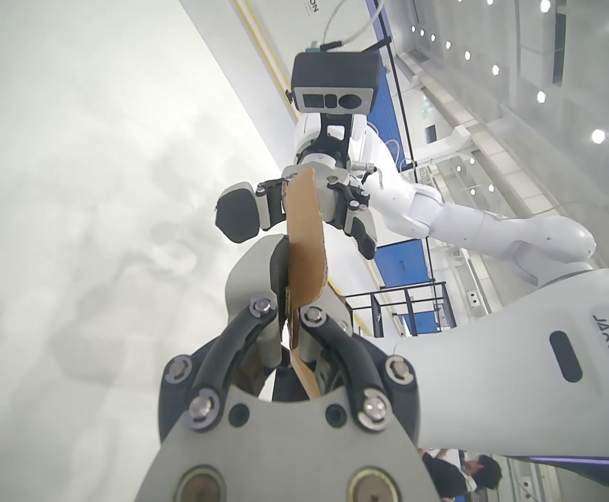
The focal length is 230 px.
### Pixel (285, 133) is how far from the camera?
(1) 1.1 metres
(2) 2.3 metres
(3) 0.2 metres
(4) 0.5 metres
2

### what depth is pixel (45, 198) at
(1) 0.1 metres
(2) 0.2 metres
2

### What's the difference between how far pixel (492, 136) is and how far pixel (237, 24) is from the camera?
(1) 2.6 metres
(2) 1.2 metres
1

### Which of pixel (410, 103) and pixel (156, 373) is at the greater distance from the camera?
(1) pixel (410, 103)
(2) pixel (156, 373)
1

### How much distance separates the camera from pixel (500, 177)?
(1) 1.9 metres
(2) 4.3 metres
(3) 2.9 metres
2

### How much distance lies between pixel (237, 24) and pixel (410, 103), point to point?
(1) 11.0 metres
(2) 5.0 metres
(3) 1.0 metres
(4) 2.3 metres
2

